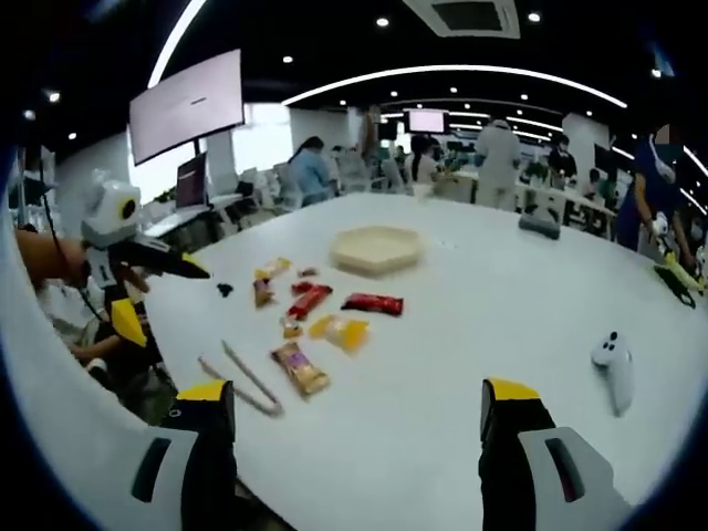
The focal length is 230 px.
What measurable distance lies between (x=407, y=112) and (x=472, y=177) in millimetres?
1197

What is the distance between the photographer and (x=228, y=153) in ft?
12.749

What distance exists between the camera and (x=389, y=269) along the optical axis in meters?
0.466

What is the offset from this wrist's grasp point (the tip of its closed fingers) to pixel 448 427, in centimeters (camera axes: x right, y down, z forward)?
(7.6, 9.4, 5.2)

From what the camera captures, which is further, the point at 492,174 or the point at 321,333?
the point at 492,174

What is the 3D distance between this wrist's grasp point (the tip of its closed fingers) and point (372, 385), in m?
0.128

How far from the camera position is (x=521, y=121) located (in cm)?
395.9

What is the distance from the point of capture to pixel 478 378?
22.6 centimetres

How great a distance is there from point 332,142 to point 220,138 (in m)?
2.998

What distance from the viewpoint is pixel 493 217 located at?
2.635 ft

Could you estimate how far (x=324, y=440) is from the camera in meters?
0.179

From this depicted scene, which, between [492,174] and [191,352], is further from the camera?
[492,174]

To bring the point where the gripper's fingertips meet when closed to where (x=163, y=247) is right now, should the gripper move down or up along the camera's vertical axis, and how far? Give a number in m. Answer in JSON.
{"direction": "up", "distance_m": 0.090}

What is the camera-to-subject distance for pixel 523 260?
18.50 inches

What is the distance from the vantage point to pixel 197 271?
0.828 ft

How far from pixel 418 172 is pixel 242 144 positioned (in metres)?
3.979

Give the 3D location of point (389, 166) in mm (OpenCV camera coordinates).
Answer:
(344, -1182, 2364)

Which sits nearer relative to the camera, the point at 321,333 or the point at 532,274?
the point at 321,333

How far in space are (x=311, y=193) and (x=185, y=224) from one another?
5.024 ft

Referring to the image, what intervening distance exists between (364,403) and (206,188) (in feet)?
3.062

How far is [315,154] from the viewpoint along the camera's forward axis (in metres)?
2.132

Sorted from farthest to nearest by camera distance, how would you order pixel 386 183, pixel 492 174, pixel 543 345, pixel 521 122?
pixel 521 122 > pixel 386 183 > pixel 492 174 > pixel 543 345

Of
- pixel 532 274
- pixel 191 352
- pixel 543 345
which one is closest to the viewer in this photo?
pixel 543 345

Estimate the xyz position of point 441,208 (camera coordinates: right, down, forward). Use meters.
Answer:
(0.347, -0.274, 0.907)

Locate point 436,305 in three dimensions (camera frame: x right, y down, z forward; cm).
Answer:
(12.3, 5.0, 35.4)

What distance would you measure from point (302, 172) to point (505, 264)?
203.8cm

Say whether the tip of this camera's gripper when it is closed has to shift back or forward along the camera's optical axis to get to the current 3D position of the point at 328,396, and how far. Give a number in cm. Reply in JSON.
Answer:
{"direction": "forward", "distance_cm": 9.9}
